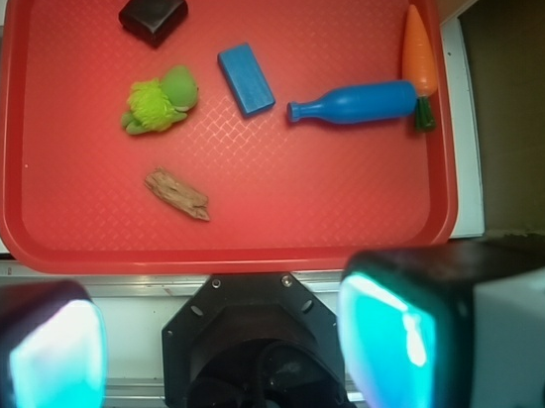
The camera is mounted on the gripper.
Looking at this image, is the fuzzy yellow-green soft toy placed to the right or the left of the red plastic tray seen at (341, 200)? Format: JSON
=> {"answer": "left"}
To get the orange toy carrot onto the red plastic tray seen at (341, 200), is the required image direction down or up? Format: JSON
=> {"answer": "down"}
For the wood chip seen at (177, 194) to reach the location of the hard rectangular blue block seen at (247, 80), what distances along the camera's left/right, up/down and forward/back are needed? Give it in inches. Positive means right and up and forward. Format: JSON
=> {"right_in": 2.3, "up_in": 3.8, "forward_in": 0.2}
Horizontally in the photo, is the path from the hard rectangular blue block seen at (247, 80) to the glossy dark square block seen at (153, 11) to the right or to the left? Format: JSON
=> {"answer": "left"}
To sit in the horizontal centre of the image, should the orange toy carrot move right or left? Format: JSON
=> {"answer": "left"}
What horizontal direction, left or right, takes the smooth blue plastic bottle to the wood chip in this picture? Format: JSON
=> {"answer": "left"}
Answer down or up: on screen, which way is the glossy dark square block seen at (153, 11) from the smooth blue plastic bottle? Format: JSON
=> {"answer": "up"}
